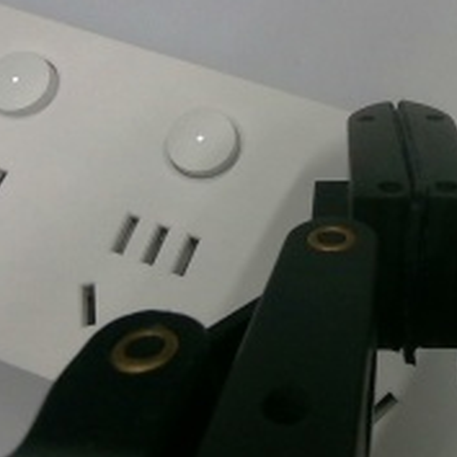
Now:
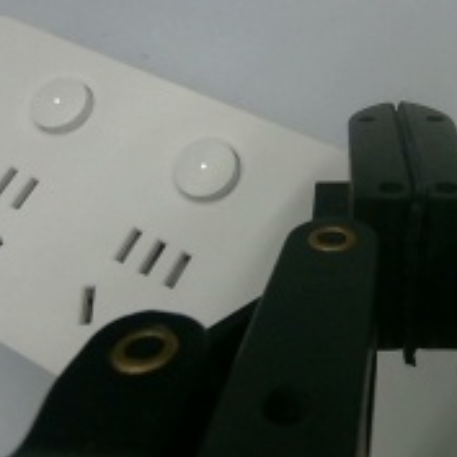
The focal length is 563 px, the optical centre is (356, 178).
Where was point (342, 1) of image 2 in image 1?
out of view
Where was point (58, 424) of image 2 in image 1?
on the gripper
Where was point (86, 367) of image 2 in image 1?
on the gripper
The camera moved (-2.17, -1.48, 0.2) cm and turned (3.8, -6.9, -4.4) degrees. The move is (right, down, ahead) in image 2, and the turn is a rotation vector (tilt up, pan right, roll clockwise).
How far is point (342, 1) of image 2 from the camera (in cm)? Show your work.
Match in image 1: out of view, so can't triangulate
Depth: about 18.2 cm
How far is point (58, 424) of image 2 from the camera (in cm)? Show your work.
Match in image 1: it moves with the camera, so can't triangulate
Depth: about 5.1 cm
